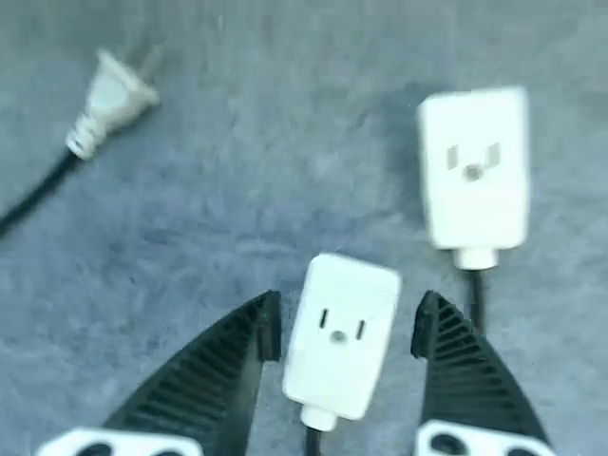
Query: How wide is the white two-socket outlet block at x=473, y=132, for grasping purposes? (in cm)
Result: 3.7 cm
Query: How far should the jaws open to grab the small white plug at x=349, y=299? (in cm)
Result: 3.3 cm
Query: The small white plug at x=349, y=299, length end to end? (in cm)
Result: 6.1 cm
